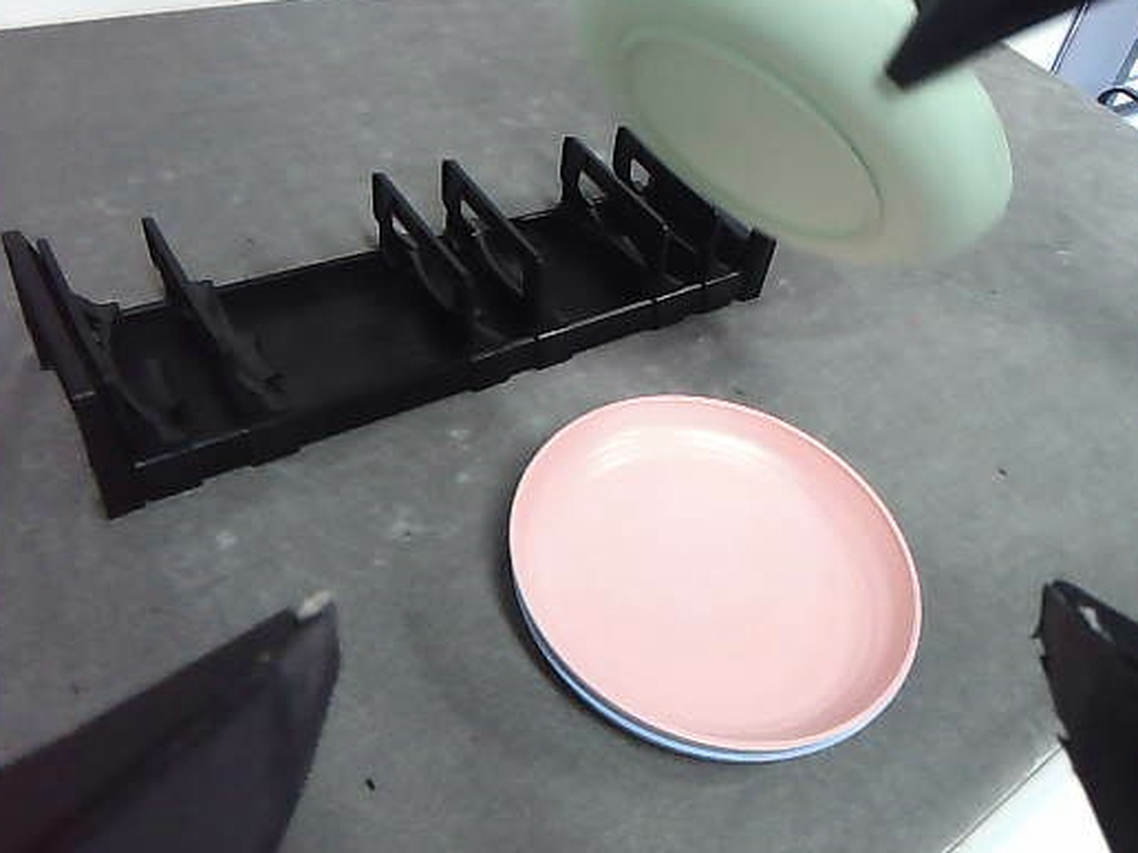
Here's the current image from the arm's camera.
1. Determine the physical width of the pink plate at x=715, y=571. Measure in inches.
about 7.9 in
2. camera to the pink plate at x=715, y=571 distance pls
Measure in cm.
about 50.0 cm
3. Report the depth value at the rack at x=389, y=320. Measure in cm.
about 57.9 cm
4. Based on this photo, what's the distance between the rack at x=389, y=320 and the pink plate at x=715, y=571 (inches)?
about 9.5 in
